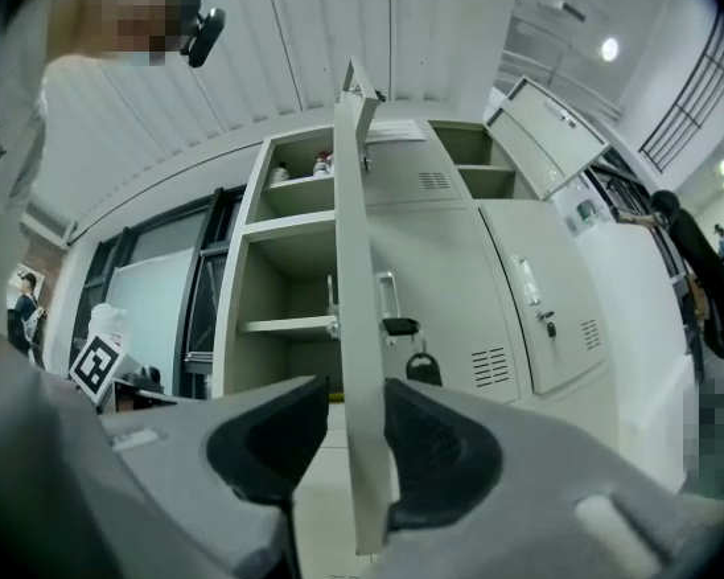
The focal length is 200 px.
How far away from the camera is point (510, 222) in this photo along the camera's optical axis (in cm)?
41.3

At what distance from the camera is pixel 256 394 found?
0.076 metres

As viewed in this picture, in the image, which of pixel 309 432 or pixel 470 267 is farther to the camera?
pixel 470 267

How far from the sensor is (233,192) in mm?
1625

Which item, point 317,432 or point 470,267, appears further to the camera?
point 470,267

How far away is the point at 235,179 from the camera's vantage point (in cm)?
150.8

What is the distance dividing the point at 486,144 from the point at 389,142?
47.3cm

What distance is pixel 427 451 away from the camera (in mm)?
70

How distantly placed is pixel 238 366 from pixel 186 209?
2.300m

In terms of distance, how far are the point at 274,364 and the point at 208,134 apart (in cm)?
214.1

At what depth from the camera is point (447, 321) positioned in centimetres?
35.0

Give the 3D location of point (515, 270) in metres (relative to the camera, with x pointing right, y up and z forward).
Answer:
(0.333, 0.037, 0.371)

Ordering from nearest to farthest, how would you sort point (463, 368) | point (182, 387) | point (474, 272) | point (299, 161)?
point (463, 368) < point (474, 272) < point (299, 161) < point (182, 387)

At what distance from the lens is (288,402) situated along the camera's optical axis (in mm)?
76

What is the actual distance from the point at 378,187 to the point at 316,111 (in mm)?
1529

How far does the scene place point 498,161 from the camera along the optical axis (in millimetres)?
615

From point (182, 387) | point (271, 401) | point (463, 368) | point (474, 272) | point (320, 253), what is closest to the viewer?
point (271, 401)

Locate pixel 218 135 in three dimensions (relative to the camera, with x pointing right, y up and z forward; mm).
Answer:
(-1337, 1424, 1300)

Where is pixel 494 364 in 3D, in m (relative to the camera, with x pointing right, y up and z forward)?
(0.241, -0.138, 0.318)

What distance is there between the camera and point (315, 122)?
127.4 centimetres

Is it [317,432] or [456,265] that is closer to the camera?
[317,432]

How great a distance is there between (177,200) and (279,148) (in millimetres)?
1925

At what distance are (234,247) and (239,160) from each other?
1.531 metres
